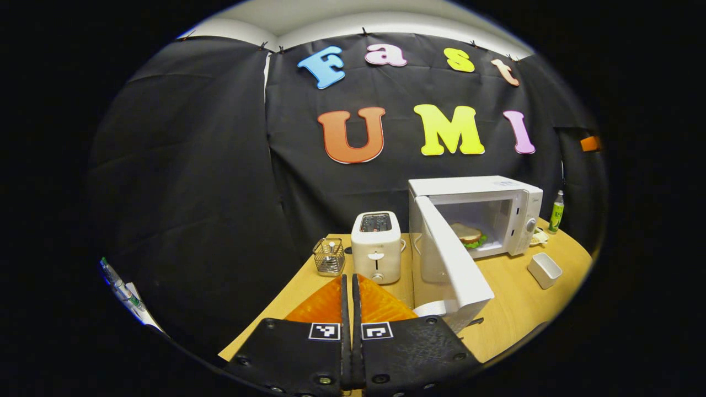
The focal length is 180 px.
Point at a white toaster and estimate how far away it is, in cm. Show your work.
Position in the image: (376, 236)
Edge pixels: (351, 249), (403, 246)
Apparent size = sqrt((403 - 351)**2 + (249 - 246)**2) = 52 px
Real size ~ 11.9 cm
Distance = focal length * real size / apparent size = 180 * 11.9 / 52 = 41.2 cm
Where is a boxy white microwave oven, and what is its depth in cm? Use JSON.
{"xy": [447, 288], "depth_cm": 11.1}
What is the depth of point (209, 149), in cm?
48.2
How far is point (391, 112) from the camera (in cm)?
69.7
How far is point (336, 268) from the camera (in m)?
0.47
